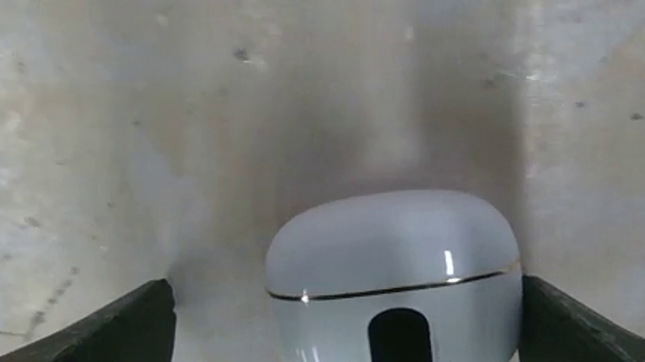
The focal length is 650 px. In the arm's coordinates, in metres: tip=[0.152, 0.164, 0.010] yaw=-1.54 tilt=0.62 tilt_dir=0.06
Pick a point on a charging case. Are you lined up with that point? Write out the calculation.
Charging case: pixel (393, 264)
Spot straight below the gripper: (343, 291)
Offset right in the picture ≈ 0.010 m
Offset up in the picture ≈ 0.014 m
Picture right, in the arm's axes = (cos(yaw), sin(yaw)) = (cos(-1.54), sin(-1.54)) = (0.031, -1.000)
Picture up, in the arm's axes = (-sin(yaw), cos(yaw)) = (1.000, 0.031)
Move = offset right · picture right + offset up · picture up = 0.010 · (0.031, -1.000) + 0.014 · (1.000, 0.031) = (0.014, -0.010) m
Goal = tip + move = (0.152, 0.164) + (0.014, -0.010) = (0.166, 0.154) m
Distance to move = √(0.014² + (-0.010)²) = 0.017 m
Lined up (within 0.02 m)? 0.017 < 0.02, so yes
